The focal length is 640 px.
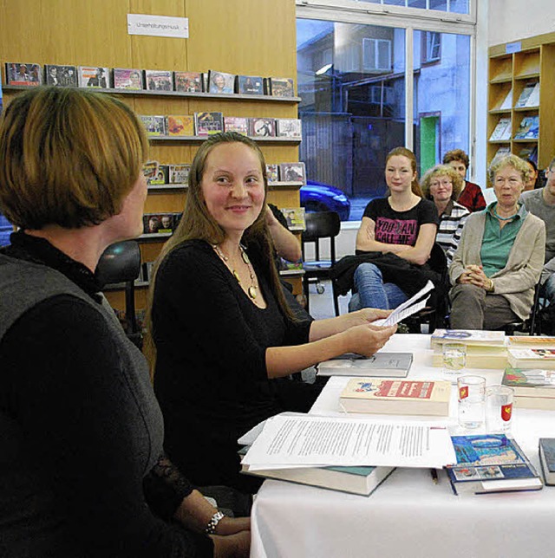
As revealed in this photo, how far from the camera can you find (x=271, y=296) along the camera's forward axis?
206cm

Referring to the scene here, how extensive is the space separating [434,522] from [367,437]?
0.21 metres

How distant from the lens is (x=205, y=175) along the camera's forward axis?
1.94 meters

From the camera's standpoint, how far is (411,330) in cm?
388

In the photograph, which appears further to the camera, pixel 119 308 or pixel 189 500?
pixel 119 308

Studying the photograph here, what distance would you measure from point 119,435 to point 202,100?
4.61 meters

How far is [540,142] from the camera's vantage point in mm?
7395

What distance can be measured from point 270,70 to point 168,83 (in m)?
0.94

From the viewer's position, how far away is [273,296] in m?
2.07

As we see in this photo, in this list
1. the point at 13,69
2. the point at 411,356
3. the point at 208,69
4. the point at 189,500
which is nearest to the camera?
the point at 189,500

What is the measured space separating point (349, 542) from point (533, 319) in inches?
113

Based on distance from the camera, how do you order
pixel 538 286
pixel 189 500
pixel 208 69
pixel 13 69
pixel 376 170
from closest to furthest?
pixel 189 500
pixel 538 286
pixel 13 69
pixel 208 69
pixel 376 170

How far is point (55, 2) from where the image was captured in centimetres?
464

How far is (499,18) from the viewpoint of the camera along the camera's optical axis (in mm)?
8016

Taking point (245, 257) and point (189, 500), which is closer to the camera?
point (189, 500)

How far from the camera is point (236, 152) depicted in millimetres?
1934

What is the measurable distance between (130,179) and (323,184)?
702 cm

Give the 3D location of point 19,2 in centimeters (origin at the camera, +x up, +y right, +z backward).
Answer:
(197, -183, -454)

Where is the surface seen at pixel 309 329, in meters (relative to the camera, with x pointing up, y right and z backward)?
(-0.16, 0.10, -2.06)

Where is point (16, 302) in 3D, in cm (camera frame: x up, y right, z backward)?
(-3, -34, -84)

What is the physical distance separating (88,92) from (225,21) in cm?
464

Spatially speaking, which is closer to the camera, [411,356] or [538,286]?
[411,356]

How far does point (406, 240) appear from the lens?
4.03m
